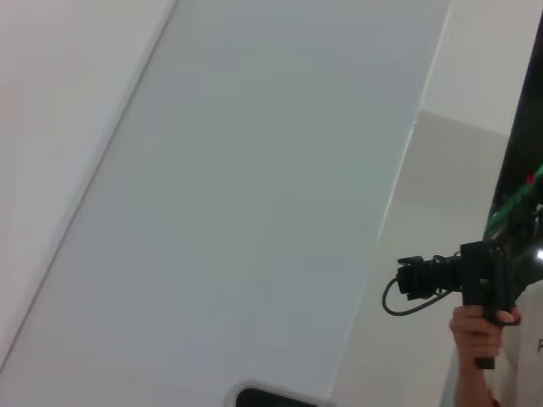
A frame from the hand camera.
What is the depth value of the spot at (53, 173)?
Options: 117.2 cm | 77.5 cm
77.5 cm
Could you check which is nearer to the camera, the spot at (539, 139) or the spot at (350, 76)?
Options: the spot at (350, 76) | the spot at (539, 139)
the spot at (350, 76)
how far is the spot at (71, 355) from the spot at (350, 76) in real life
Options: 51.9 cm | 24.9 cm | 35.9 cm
51.9 cm
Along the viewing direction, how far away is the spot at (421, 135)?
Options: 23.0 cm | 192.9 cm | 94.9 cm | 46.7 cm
192.9 cm
